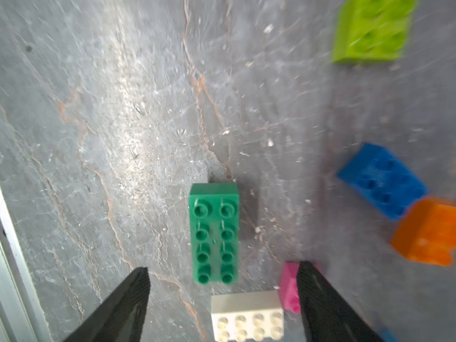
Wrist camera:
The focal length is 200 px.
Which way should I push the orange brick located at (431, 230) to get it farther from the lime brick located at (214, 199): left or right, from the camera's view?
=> right
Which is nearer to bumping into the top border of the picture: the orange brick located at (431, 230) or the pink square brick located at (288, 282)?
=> the orange brick
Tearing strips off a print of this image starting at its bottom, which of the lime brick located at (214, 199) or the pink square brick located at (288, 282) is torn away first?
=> the pink square brick
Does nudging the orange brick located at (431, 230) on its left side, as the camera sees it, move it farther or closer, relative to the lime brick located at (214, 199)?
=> farther
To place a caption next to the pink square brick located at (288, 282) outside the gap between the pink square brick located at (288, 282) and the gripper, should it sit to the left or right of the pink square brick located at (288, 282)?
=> right
